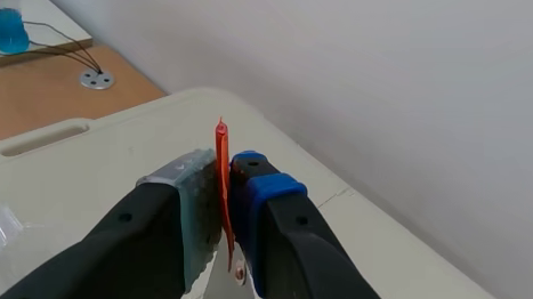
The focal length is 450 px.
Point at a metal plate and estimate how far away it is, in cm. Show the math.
Position in the image: (93, 80)
Edges: (79, 76), (113, 83)
Size in the image = sqrt((113 - 79)^2 + (83 - 76)^2) = 35 px
Real size ≈ 7.4 cm
Depth = focal length * real size / size in the image = 450 * 7.4 / 35 = 95.1 cm
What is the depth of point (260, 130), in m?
0.645
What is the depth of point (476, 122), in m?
0.605
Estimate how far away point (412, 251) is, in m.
0.547
